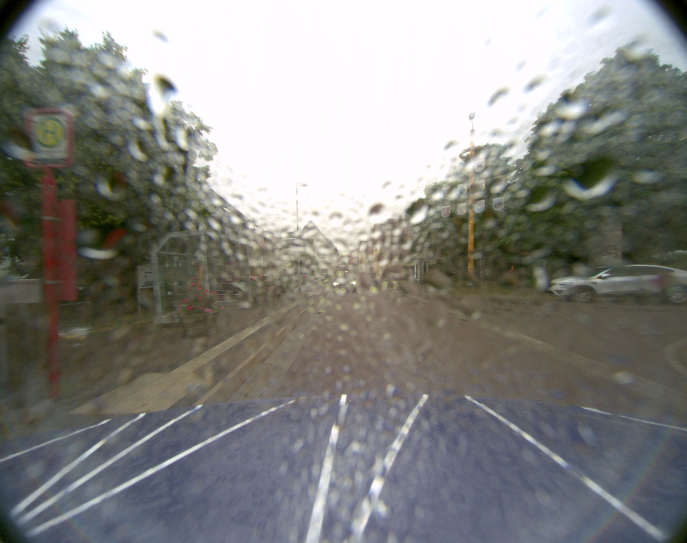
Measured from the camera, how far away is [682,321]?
22.5 feet

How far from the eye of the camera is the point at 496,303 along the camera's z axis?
10962 mm

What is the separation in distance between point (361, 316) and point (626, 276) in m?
11.0

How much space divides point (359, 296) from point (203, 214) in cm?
933

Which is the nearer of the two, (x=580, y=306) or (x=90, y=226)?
(x=90, y=226)

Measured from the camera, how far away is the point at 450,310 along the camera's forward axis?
952cm

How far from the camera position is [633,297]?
951 cm

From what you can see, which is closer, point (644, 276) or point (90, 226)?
point (90, 226)

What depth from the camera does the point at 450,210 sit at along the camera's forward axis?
58.5ft

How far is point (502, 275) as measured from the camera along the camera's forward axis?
24.9m

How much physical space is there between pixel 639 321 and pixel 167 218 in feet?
49.1

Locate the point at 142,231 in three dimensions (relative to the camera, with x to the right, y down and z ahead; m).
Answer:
(-6.81, -1.43, 8.13)

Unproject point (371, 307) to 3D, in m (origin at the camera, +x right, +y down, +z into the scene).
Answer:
(1.16, 1.43, 10.44)

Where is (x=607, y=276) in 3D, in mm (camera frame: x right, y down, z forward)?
(10672, 96, 9810)

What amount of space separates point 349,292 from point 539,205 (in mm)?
13148

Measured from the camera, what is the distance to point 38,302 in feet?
8.09

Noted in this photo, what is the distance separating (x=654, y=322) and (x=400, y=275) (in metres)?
28.0

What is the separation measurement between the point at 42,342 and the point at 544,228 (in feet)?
62.1

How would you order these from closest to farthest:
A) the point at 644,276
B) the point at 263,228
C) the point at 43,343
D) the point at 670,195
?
the point at 43,343, the point at 644,276, the point at 670,195, the point at 263,228

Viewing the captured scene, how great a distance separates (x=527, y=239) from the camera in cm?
1554

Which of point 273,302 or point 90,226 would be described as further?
point 273,302

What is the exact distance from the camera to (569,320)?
7444mm

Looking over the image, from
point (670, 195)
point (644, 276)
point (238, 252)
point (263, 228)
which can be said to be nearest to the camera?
point (644, 276)
